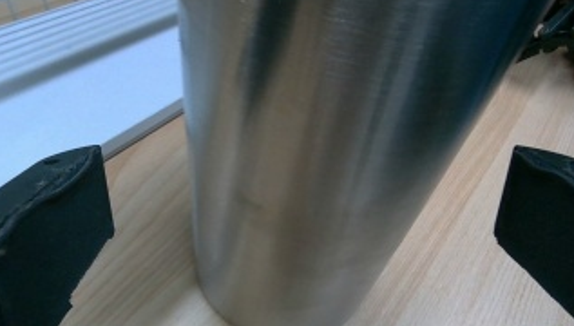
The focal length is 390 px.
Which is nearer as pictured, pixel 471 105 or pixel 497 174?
pixel 471 105

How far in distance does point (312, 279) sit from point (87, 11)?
298 mm

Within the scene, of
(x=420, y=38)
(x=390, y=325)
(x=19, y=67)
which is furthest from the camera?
(x=19, y=67)

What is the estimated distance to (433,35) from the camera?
7.7 cm

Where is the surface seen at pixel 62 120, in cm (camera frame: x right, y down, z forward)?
(-13.5, -2.6, 23.2)

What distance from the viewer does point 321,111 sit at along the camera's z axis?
0.088 metres

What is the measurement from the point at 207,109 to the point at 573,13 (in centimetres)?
35.0

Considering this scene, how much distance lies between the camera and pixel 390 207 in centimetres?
11.4

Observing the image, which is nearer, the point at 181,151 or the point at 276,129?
the point at 276,129

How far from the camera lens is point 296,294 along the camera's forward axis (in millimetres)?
141

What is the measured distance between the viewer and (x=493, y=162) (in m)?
0.278

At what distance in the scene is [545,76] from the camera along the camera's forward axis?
1.226ft

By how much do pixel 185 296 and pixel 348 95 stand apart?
0.447 ft

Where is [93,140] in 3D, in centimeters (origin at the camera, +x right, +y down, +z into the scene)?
(-11.3, -1.3, 22.6)

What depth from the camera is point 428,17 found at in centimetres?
7.4

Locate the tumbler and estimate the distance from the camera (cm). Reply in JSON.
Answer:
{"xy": [344, 133], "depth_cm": 9.2}

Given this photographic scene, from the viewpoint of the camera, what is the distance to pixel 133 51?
288 mm

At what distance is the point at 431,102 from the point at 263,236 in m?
0.063
